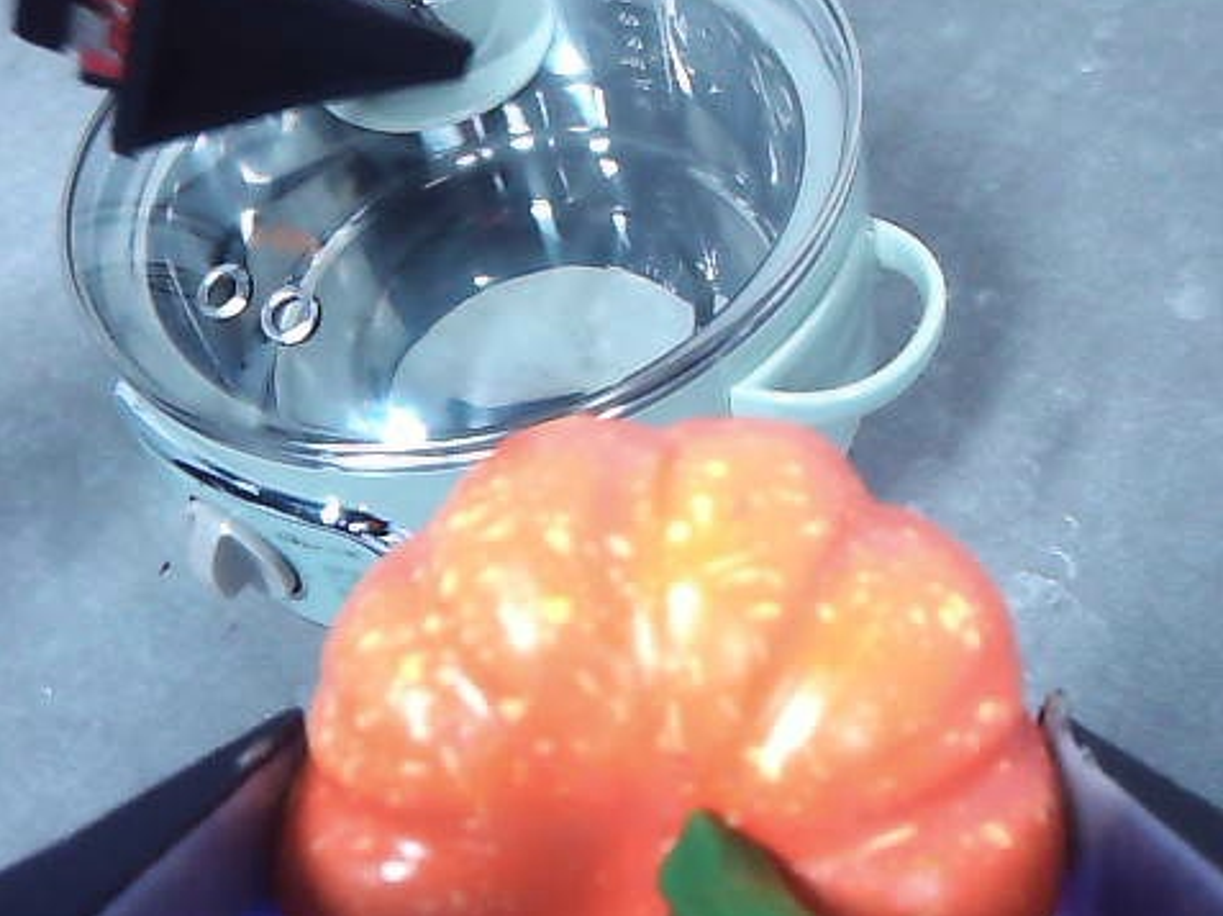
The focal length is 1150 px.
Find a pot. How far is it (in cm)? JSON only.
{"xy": [524, 214], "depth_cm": 47.8}
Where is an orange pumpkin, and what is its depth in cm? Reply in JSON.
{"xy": [678, 727], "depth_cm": 10.4}
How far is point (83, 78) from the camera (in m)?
0.299
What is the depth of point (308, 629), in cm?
42.8
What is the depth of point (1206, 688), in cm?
37.3
